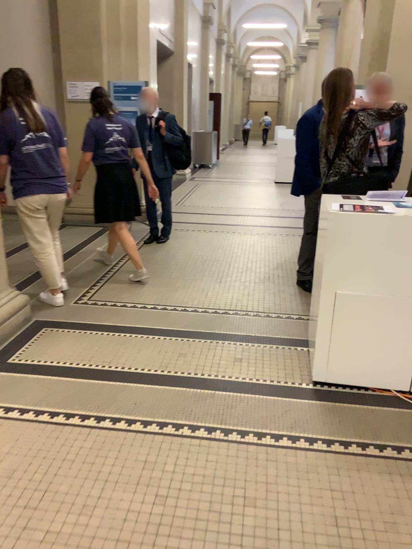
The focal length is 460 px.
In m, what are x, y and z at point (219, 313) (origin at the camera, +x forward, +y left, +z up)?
(3.53, -0.11, -0.35)

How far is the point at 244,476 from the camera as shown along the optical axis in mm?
1916

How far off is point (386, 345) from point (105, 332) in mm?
1825

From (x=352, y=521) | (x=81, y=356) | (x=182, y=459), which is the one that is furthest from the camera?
(x=81, y=356)

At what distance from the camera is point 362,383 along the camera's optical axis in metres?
2.55

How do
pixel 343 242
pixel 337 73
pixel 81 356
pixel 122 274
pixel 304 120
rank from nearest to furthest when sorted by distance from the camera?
pixel 343 242 < pixel 81 356 < pixel 337 73 < pixel 304 120 < pixel 122 274

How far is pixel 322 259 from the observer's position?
7.81ft

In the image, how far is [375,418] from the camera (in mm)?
2266

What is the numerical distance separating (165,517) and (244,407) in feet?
2.46

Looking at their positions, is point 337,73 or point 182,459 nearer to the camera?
point 182,459

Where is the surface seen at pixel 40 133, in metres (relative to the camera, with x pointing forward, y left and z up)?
(3.16, 1.14, 0.94)

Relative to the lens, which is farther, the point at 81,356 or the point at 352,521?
the point at 81,356

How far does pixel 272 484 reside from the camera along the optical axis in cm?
188

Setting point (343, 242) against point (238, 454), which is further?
point (343, 242)

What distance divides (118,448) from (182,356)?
890mm

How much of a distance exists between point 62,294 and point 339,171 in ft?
7.58

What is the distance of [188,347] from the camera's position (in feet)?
9.76

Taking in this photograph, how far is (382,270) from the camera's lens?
233cm

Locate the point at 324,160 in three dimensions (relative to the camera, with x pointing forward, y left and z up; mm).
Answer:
(3188, -833, 754)

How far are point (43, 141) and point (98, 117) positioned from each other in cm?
74

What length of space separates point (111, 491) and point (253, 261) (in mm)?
3117

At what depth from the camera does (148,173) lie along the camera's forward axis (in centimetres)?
425

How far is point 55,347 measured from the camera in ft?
9.59
